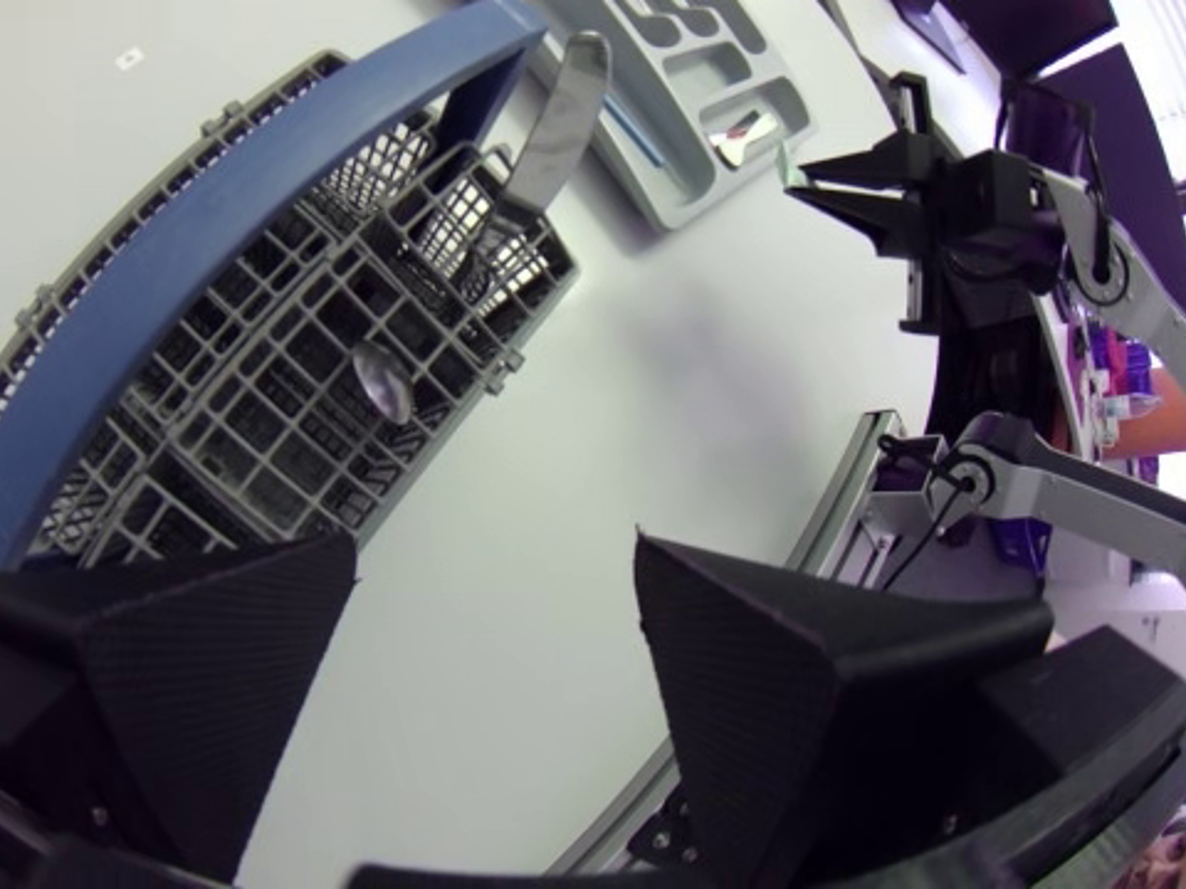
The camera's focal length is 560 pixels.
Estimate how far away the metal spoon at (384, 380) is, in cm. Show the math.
Physical span ≈ 2.9 cm
Opposite edges: (359, 343), (411, 421)
Span in pixels = √((411 - 359)² + (421 - 343)²) = 94 px
Depth = focal length × physical span / span in pixels = 560 × 2.9 / 94 = 17.3 cm
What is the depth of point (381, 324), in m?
0.18
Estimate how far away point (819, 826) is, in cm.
3.6
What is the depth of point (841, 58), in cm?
58.6
